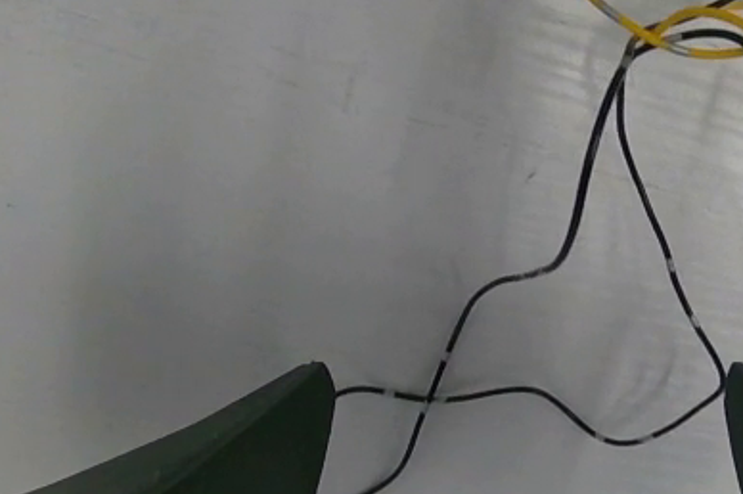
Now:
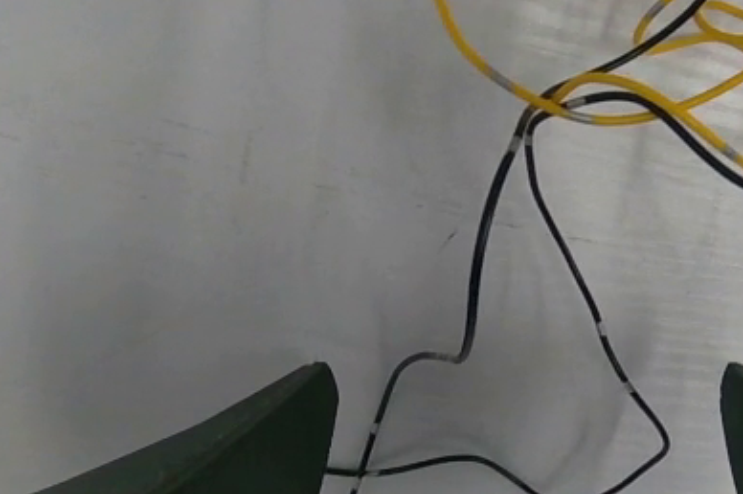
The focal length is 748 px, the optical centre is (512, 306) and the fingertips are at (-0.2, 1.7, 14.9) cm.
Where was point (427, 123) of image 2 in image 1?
[517, 66]
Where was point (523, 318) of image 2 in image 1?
[598, 252]
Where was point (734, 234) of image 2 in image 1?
out of view
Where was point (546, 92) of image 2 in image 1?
[648, 26]
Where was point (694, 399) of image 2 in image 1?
out of view
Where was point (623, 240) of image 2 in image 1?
[694, 183]
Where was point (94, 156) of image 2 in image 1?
[210, 80]
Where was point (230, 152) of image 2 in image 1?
[335, 83]
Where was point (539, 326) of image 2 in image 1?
[612, 261]
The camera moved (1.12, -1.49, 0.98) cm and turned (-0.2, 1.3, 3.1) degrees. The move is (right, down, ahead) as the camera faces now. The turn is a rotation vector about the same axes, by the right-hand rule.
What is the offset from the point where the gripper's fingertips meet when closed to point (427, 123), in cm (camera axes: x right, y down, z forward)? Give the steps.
Same point in image 1: (517, 66)
Lens distortion: small
Without the rotation = (517, 66) rotated by (0.2, -1.3, -3.1) degrees = (487, 64)
Parallax in x = 487 - 427 = 60 px
Pixels from centre = 487 - 512 = -25 px
Depth = (focal length * move right - pixels from centre * move ahead) / parallax = (748 * 1.12 - (-25) * 0.98) / 60 = (837.76 - (-24.5)) / 60 = 862.26 / 60 = 14.4 cm
Right of the camera = (x - centre x) * depth / focal length = (427 - 512) * 14.4 / 748 = -1.6 cm
Down from the camera = (y - centre y) * depth / focal length = (123 - 306) * 14.4 / 748 = -3.5 cm
Offset = (right, down, depth) - fingertips = (-1.6, -3.5, 14.4) - (-0.2, 1.7, 14.9) = (-1.4, -5.2, -0.5) cm
Between the fingers? no
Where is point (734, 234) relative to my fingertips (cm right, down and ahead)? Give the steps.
Same point in image 1: out of view, so can't triangulate
Depth ≈ 15.6 cm
Right of the camera = (x - centre x) * depth / focal length = (734 - 512) * 15.6 / 748 = 4.6 cm
Down from the camera = (y - centre y) * depth / focal length = (234 - 306) * 15.6 / 748 = -1.5 cm
Offset = (right, down, depth) - fingertips = (4.6, -1.5, 15.6) - (-0.2, 1.7, 14.9) = (4.8, -3.2, 0.7) cm
Between the fingers? no
